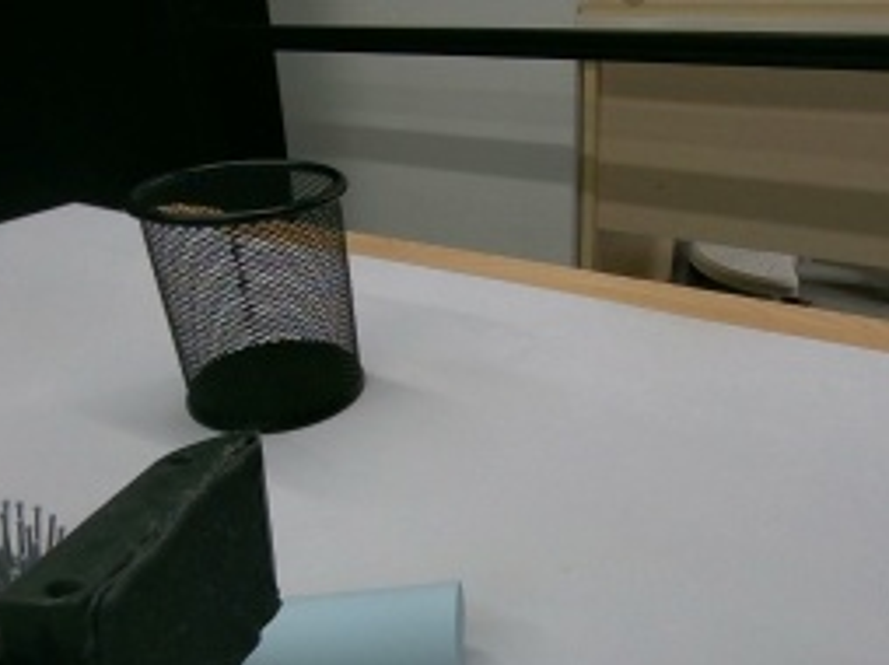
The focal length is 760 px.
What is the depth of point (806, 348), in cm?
39.9
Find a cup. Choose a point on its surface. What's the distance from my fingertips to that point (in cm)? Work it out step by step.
Where the fingertips would meet: pixel (576, 463), depth ≈ 11.2 cm
Cup: pixel (243, 218), depth ≈ 28.4 cm
Ahead = object depth - fingertip depth = 28.4 - 11.2 = 17.2 cm
Right of the fingertips ≈ -11.1 cm
Down from the fingertips ≈ -8.1 cm
Distance = √(ahead² + right² + down²) = √(17.2² + (-11.1)² + (-8.1)²) = 22.0 cm
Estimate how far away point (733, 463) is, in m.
0.310
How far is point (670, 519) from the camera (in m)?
0.279
